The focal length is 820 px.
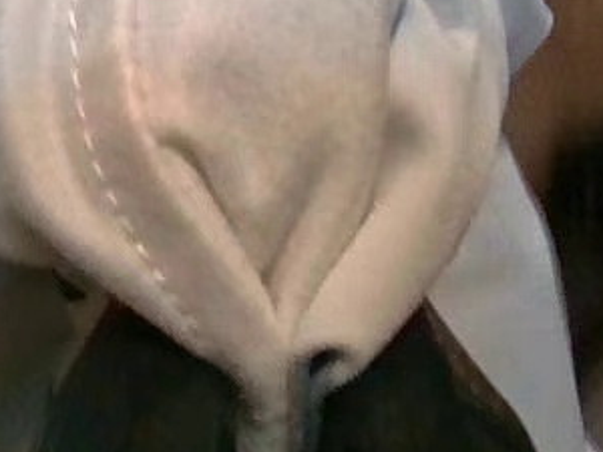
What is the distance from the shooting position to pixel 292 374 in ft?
0.22

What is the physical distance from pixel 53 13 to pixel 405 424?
0.04 m

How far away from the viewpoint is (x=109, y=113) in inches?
2.37

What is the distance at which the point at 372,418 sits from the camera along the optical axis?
6.5 centimetres

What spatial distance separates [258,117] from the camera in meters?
0.06

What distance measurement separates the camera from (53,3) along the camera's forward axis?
62 mm

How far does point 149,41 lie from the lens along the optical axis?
0.06 metres

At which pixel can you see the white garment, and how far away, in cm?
[202, 69], 6.2 cm

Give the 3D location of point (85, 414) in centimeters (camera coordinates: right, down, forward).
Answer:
(-1.6, 1.4, 6.1)

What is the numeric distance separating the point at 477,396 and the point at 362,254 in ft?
0.05

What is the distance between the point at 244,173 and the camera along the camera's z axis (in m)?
0.06

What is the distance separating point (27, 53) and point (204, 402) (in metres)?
0.03

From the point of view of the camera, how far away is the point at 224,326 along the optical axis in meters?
0.06

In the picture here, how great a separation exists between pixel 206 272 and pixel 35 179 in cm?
1.5

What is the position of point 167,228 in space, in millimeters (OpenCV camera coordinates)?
(-10, 0, 62)
